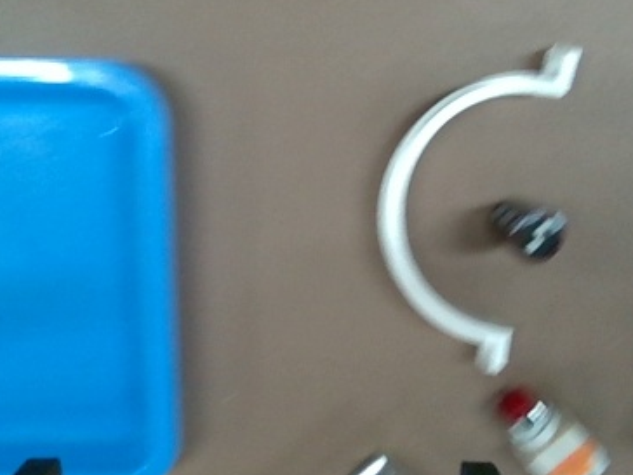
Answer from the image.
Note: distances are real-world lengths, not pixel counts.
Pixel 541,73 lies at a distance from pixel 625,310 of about 16.8 centimetres.
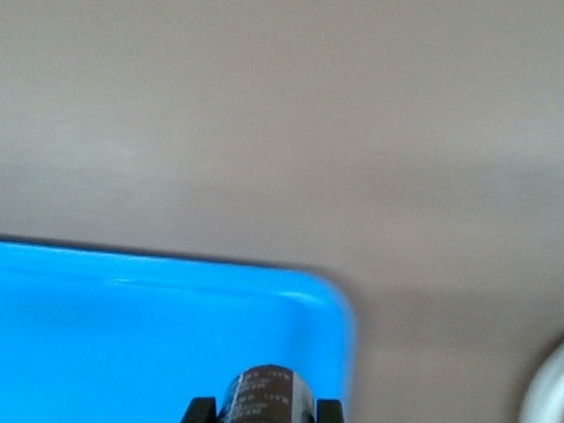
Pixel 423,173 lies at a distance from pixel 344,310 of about 9.8 centimetres.
